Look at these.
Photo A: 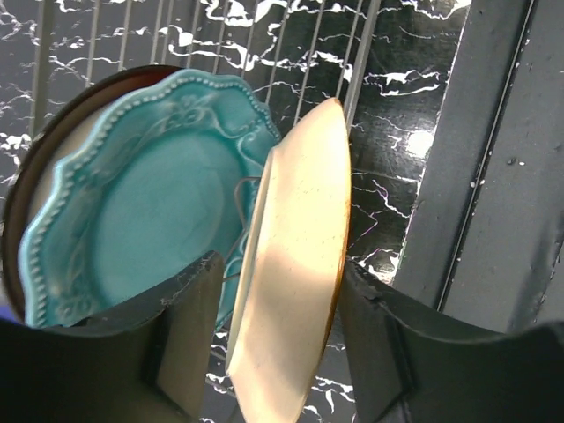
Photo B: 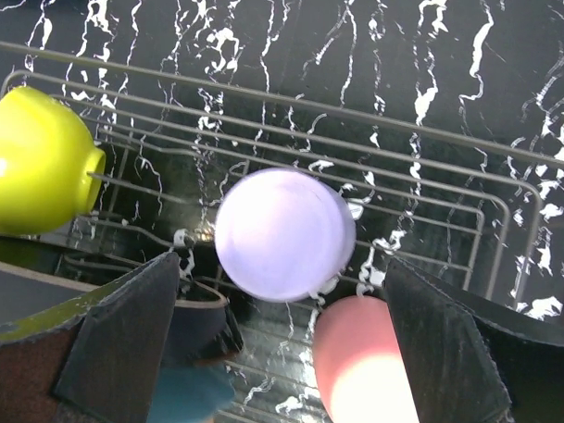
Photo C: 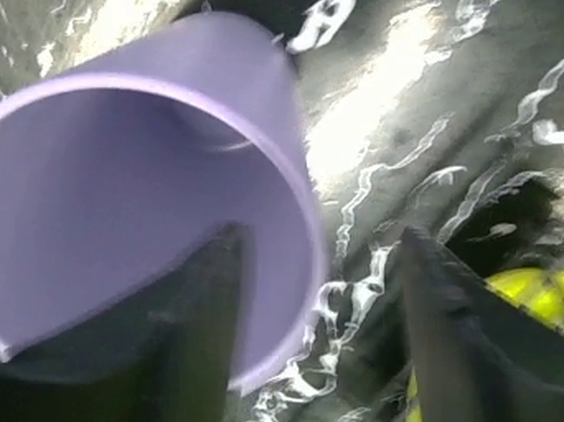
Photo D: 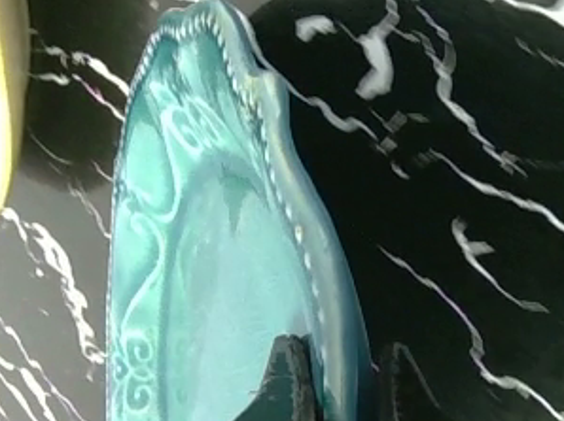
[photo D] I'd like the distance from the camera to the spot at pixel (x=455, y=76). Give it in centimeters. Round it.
16
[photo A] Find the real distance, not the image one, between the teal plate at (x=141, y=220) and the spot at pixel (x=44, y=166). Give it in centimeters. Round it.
6
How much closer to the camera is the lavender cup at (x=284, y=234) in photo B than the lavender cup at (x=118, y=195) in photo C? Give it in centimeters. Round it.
5
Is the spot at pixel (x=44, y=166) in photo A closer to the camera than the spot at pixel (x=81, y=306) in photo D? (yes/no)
Yes.
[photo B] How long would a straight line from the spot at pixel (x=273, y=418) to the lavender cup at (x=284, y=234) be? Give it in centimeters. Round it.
22
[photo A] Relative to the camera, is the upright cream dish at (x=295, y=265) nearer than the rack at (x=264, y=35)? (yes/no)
Yes.
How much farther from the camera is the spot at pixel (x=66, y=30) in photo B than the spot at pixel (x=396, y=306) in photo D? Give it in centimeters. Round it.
16
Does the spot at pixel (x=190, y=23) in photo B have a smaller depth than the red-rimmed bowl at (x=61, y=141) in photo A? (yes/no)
No.
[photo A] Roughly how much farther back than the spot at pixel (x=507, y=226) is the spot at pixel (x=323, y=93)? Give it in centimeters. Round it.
5
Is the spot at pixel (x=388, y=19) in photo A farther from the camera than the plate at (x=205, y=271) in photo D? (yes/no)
Yes.
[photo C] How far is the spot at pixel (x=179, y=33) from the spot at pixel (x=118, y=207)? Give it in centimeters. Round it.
6
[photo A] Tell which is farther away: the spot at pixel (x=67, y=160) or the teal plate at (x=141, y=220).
teal plate at (x=141, y=220)
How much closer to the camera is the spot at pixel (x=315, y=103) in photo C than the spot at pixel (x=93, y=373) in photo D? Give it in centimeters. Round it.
8
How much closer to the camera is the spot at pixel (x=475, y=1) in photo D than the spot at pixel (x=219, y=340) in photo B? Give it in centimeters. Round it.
4
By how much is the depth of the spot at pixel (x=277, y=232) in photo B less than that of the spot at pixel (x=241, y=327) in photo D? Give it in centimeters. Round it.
6
